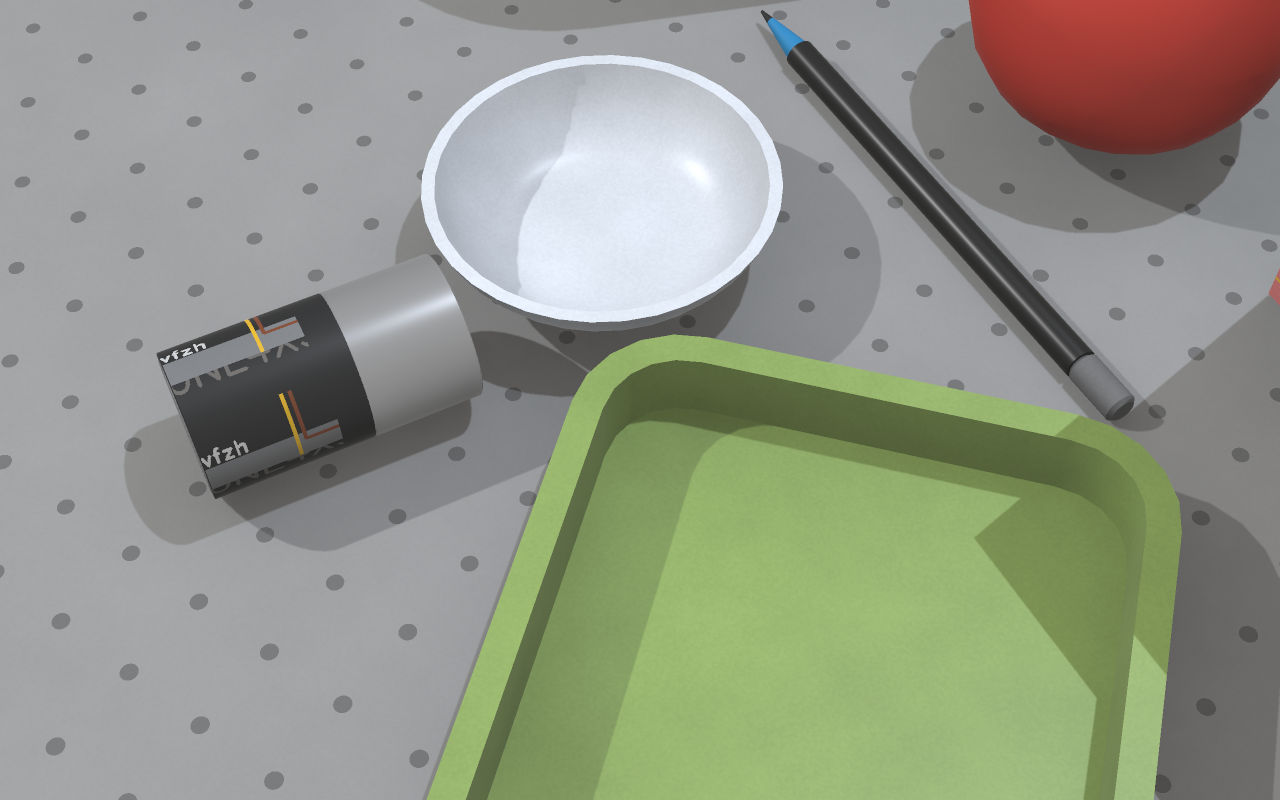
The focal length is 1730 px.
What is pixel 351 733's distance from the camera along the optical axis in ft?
1.112

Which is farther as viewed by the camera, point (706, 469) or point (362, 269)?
point (362, 269)

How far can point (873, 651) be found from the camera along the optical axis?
1.132ft

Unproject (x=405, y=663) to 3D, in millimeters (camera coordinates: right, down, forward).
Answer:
(-47, 53, 348)

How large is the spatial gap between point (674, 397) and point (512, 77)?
0.094m

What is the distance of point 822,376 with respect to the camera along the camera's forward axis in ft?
1.192

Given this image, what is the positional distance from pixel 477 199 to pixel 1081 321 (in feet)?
0.471

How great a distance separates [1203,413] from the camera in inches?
15.03

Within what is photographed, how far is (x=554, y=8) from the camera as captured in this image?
1.513 ft

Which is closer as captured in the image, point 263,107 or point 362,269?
point 362,269

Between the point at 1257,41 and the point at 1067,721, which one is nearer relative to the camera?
the point at 1067,721

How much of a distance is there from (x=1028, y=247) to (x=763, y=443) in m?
0.088

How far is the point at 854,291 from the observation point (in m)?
0.403

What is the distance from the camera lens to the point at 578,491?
35.2 cm

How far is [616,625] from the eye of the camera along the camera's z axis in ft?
1.145

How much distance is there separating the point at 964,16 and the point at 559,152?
0.119 meters

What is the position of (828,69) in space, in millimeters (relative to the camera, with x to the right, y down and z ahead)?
(47, -83, 435)
